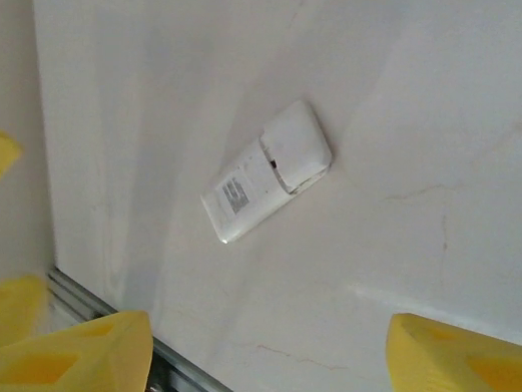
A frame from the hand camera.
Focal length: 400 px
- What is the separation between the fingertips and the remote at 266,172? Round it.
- approximately 21 centimetres
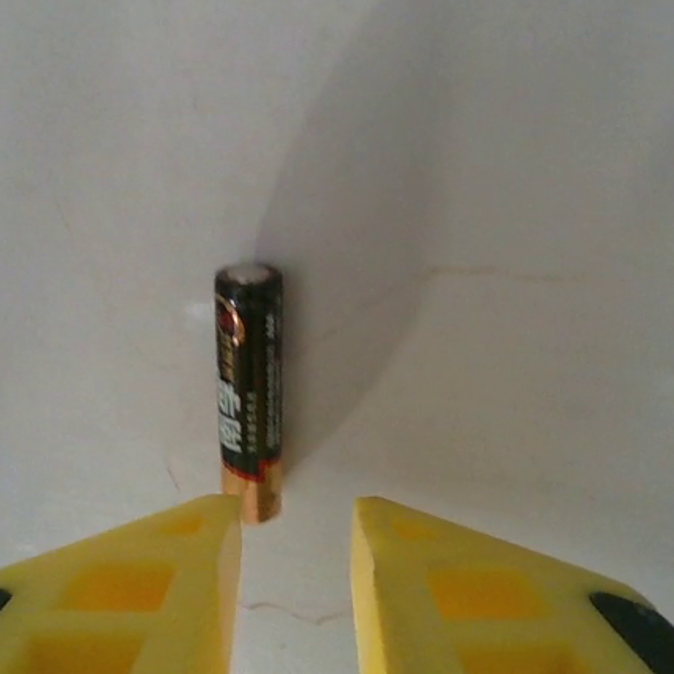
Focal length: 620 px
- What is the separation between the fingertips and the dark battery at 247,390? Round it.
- approximately 2 centimetres
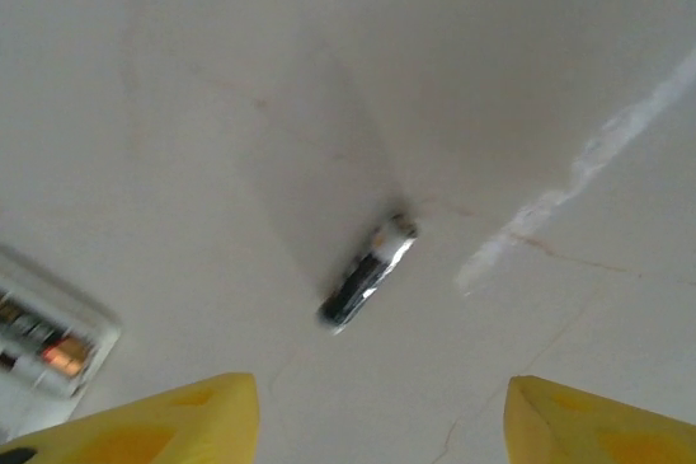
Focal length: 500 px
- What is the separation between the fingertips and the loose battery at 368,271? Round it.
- approximately 5 centimetres
